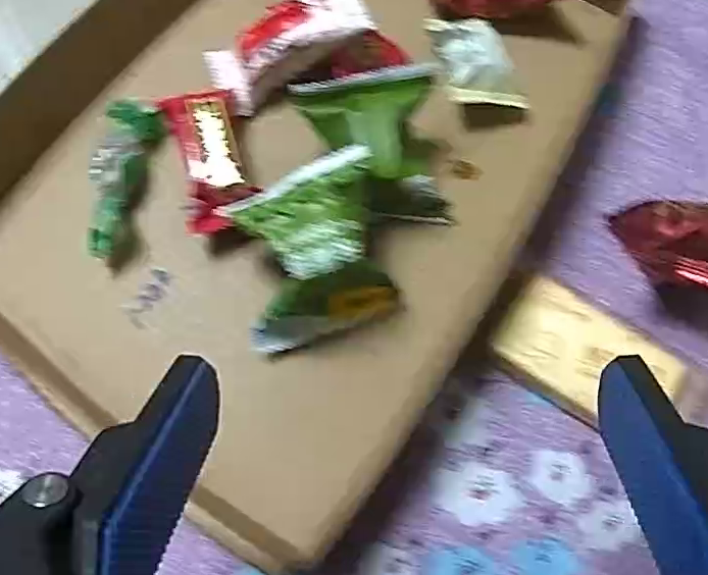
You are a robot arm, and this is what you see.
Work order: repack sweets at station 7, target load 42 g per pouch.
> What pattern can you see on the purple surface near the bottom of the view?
White and blue flowers
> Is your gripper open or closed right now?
My gripper is open.
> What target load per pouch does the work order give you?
The work order gives a target load of 42 g per pouch.
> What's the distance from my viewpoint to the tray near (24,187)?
247 mm or so.
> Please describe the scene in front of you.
A shallow cardboard tray holds several small wrapped items in green, red and pale packaging. It sits on a purple patterned surface, with a gold rectangular item and a shiny red wrapped item to its right. The two jaws of my gripper show at the bottom of the view.
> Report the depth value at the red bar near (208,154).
It's roughly 223 mm from the lens.
